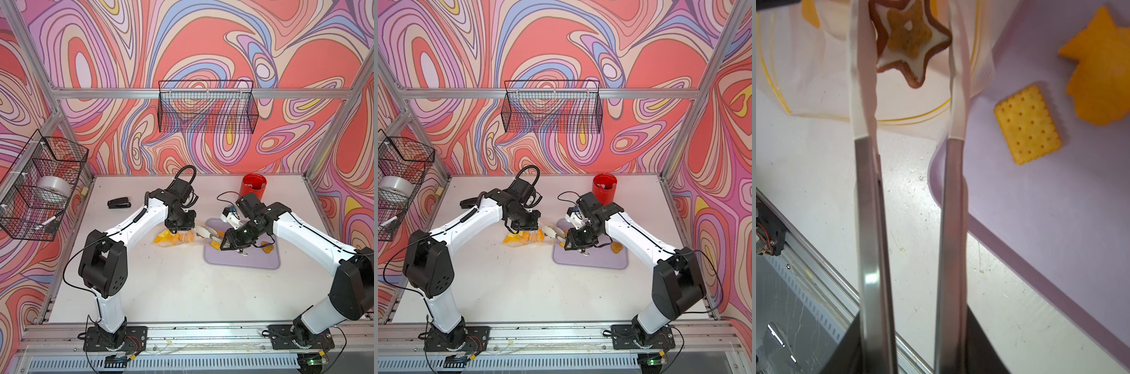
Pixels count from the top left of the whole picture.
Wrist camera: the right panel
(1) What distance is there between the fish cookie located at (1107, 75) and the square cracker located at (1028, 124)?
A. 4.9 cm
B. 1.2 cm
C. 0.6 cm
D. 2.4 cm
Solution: A.
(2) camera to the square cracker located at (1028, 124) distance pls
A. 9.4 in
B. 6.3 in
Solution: B.
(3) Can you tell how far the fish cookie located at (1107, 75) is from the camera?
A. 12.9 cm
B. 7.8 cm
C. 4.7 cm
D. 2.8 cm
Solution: A.
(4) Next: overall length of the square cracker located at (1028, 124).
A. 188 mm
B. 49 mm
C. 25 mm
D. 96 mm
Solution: B.
